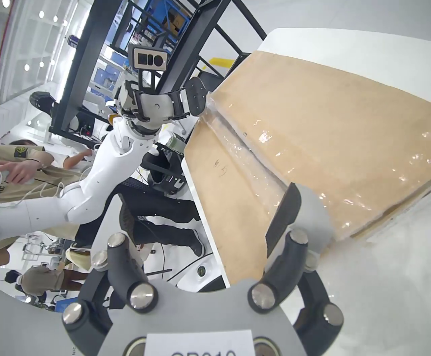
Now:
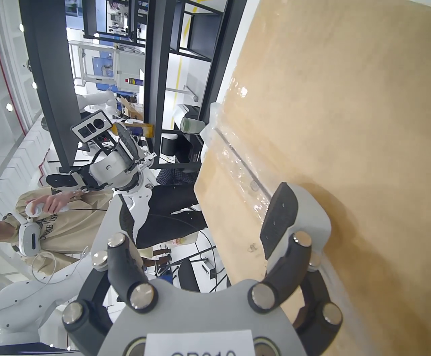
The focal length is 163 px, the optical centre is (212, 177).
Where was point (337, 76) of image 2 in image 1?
[267, 83]
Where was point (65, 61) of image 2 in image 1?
[98, 54]
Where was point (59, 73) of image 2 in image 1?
[91, 60]
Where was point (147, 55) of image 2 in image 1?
[162, 78]
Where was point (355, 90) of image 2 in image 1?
[271, 86]
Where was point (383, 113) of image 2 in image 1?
[276, 90]
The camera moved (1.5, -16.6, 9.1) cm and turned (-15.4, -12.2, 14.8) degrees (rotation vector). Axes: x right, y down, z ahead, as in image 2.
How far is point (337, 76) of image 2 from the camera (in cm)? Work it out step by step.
Match in image 1: (267, 83)
Lens distortion: too large to triangulate
Estimated depth ≈ 7.7 cm
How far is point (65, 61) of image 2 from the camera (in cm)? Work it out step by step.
Match in image 1: (98, 54)
Lens distortion: too large to triangulate
Estimated depth ≈ 52.7 cm
